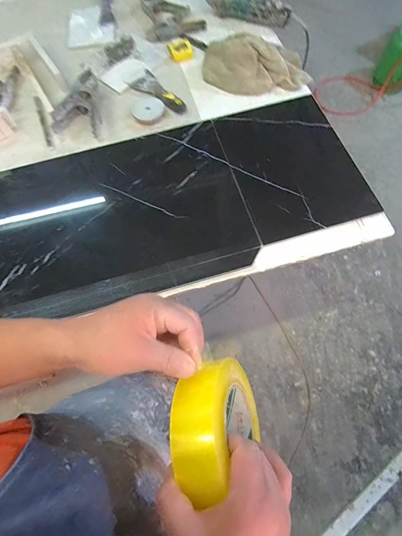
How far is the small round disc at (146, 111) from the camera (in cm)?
72.1
